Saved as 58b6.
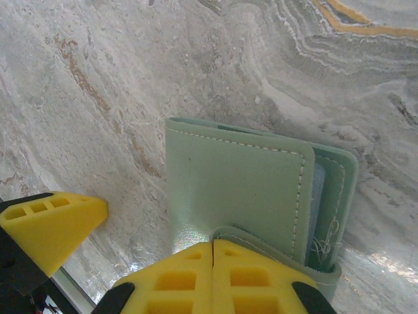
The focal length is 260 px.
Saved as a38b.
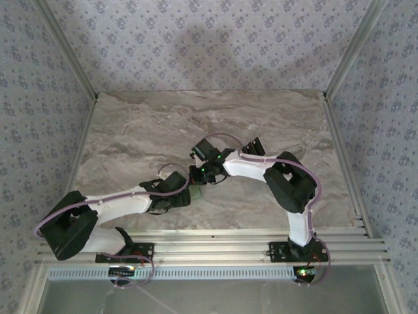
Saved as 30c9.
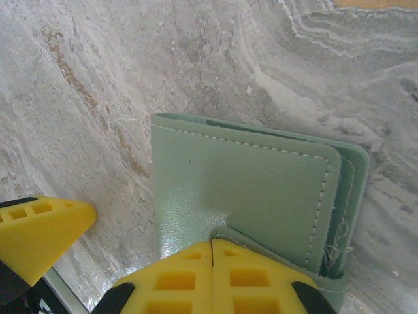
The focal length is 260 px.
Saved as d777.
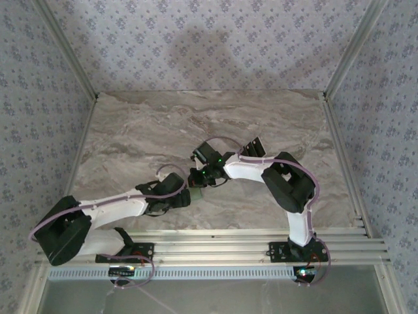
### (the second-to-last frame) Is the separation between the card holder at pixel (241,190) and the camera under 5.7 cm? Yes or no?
No

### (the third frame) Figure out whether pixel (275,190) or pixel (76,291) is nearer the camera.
Pixel (275,190)

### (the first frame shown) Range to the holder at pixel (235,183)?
9.0 cm

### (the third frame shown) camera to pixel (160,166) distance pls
10.5 cm

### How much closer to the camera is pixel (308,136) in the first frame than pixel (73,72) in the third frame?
6.0 cm

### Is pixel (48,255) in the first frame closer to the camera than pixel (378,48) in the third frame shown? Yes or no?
No

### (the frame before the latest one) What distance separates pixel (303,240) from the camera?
7.6 cm

